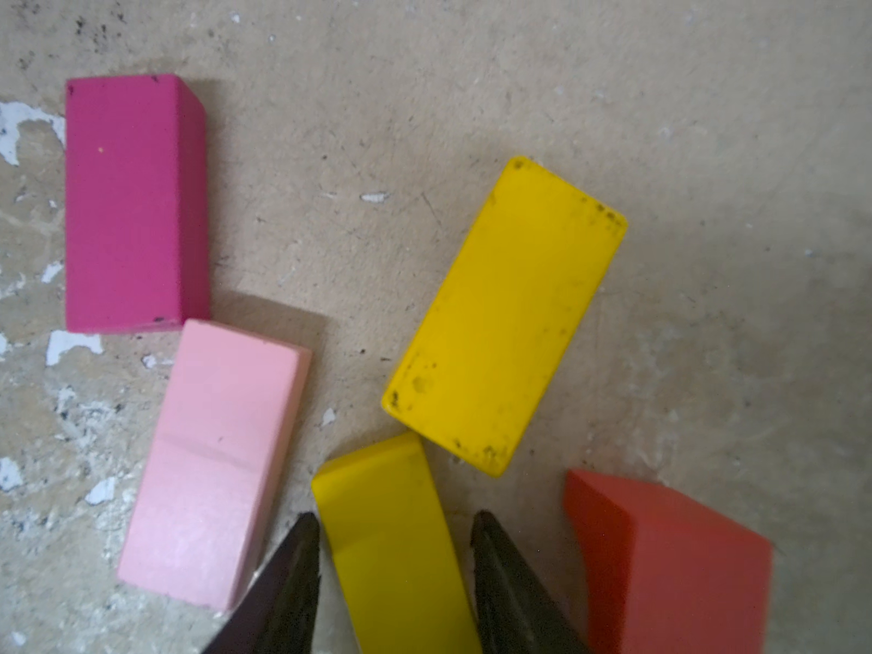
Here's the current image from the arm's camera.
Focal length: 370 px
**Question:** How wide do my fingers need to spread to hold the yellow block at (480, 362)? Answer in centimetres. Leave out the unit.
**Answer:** 2.8

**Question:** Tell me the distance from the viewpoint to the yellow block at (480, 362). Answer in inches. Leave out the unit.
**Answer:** 3.0

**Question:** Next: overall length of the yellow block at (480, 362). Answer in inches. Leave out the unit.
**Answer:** 2.3

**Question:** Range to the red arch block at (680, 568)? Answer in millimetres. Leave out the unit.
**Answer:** 74

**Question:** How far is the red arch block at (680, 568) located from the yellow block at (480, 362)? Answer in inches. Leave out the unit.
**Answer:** 2.2

